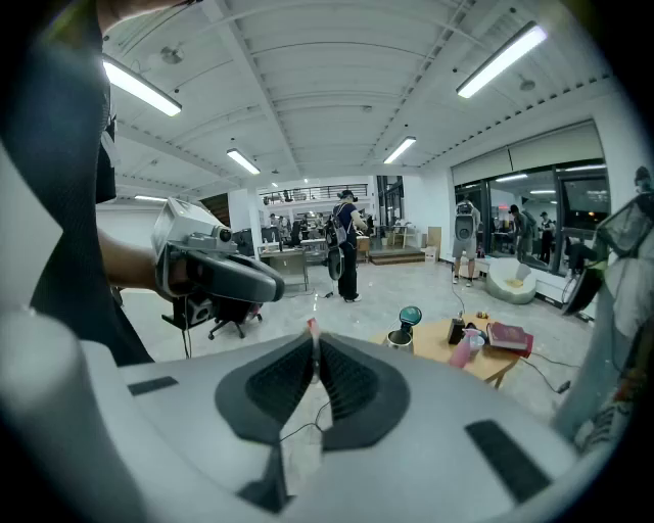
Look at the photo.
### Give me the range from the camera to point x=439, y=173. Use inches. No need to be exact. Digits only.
136

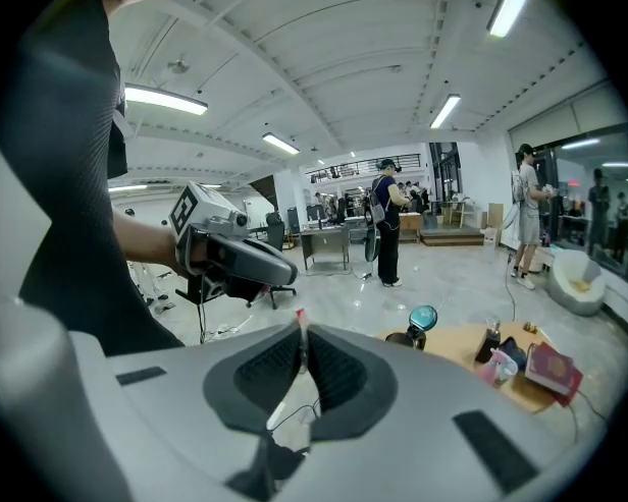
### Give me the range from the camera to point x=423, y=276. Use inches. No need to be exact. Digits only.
80

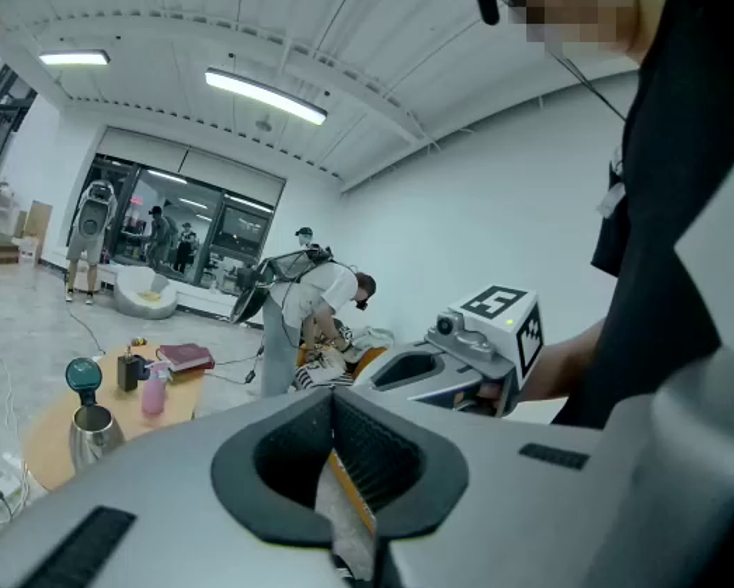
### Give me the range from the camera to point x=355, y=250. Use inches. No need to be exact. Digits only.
119

